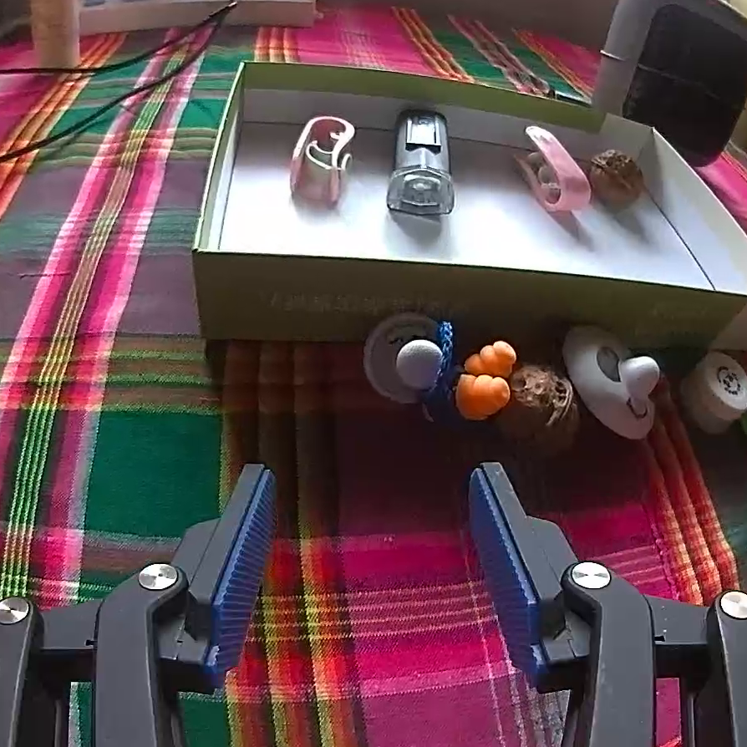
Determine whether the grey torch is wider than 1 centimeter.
Yes
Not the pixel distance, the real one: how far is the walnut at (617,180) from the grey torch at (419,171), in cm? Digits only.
11.4
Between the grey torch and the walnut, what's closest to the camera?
grey torch
